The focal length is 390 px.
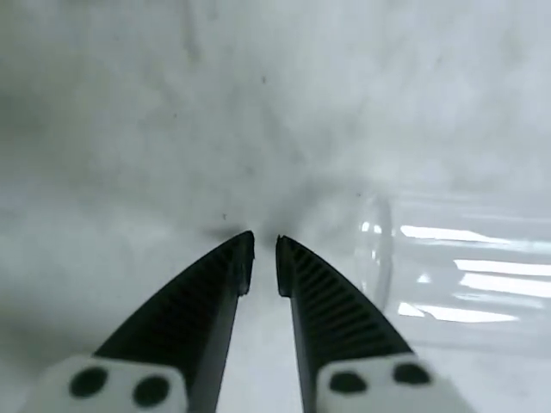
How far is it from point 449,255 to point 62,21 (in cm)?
15.2

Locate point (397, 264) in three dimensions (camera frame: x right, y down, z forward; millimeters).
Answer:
(43, 22, 147)

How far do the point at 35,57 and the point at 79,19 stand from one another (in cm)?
1.9

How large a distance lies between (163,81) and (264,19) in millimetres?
38

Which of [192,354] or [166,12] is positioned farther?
[166,12]

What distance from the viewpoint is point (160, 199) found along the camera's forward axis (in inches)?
5.66

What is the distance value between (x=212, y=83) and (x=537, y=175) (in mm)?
113

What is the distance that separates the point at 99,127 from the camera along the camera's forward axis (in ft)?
0.436

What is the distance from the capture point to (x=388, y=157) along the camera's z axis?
0.436 feet

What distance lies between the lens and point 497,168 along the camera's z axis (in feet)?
0.434

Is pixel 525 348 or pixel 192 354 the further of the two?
pixel 525 348

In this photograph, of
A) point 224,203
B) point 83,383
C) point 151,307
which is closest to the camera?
point 83,383

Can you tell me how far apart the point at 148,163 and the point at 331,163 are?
6.4 cm

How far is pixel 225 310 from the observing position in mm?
108

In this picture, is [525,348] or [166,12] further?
[525,348]

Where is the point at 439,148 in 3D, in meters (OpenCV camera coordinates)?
(0.052, -0.020, 0.131)

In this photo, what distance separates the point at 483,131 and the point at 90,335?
17.5cm

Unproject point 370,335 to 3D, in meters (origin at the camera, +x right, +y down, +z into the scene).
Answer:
(0.020, 0.030, 0.092)

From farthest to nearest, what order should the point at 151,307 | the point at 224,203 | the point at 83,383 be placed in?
the point at 224,203, the point at 151,307, the point at 83,383

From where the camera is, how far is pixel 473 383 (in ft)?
0.554

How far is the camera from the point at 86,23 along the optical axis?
0.119 meters

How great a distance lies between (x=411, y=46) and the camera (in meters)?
0.120

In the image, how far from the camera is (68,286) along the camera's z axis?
0.161 meters
